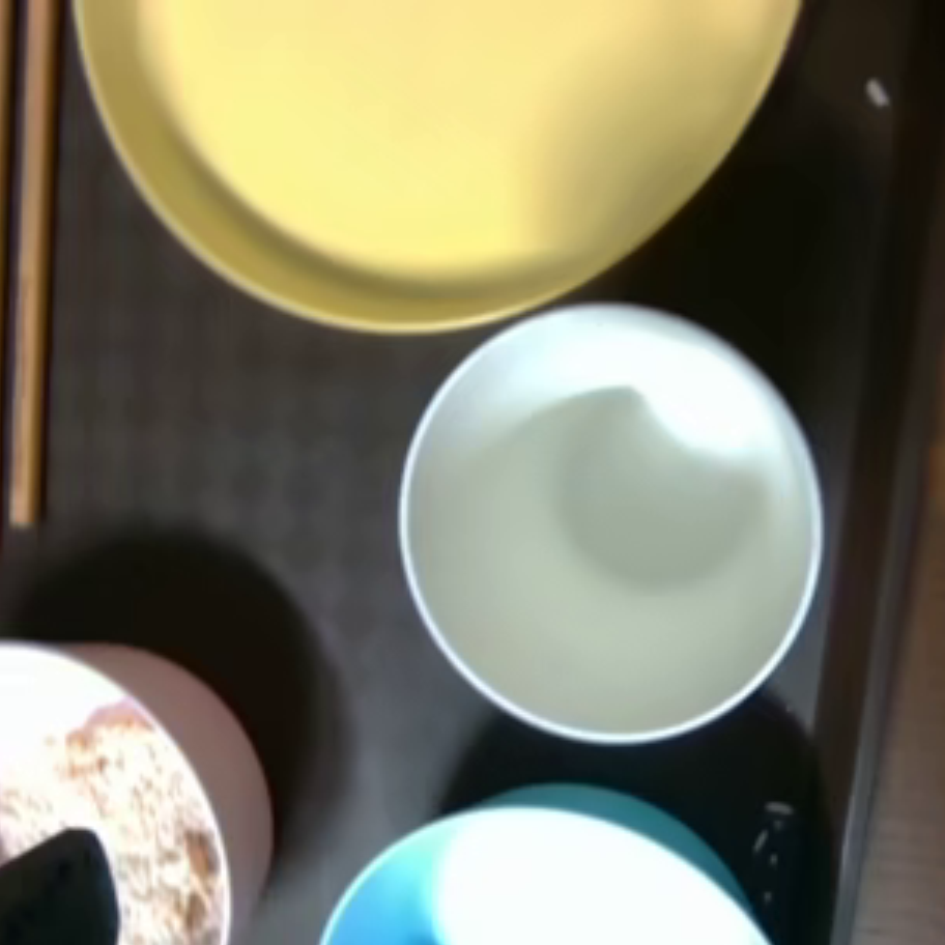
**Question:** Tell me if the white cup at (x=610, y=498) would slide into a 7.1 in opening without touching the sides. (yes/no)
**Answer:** yes

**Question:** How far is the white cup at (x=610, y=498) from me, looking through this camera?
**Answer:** I'd say 0.261 m.

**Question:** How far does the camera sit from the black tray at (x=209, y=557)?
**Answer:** Around 0.292 m.

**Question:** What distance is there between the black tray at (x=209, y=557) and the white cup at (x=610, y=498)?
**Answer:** Around 0.119 m, point to point.

